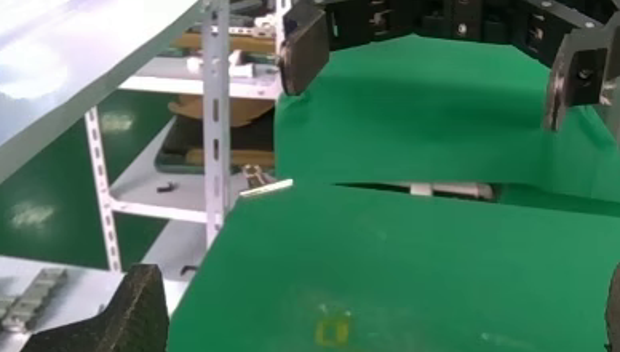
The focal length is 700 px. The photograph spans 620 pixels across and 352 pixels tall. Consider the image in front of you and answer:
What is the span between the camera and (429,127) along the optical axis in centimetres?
140.0

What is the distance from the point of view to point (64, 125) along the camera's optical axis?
46.8cm

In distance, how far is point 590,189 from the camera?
1.36 metres

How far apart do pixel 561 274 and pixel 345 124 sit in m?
0.71

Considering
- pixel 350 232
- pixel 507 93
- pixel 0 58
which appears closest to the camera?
pixel 0 58

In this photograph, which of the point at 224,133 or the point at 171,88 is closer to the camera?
the point at 224,133

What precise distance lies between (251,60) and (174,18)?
106.3 centimetres

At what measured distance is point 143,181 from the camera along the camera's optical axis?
1.88m

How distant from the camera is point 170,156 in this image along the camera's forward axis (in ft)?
6.51

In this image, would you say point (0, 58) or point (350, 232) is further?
point (350, 232)

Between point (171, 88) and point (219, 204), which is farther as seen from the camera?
point (171, 88)

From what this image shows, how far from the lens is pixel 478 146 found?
1.40 metres

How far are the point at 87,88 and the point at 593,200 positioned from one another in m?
1.14

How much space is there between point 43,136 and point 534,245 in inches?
23.19

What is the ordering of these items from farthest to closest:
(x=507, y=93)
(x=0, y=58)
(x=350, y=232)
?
(x=507, y=93), (x=350, y=232), (x=0, y=58)

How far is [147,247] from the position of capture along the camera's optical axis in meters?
2.13

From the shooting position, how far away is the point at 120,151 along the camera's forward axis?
2683mm

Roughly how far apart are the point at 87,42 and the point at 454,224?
19.40 inches

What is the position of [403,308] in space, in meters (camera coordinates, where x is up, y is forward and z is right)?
(-0.138, 0.716, 0.098)

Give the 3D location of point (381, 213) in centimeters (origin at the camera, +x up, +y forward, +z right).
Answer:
(-4.9, 88.0, 9.1)

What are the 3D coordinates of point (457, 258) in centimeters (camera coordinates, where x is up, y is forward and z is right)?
(-9.6, 79.8, 17.2)

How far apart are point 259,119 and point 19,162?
4.960 feet

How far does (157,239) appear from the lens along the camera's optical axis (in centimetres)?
202.9
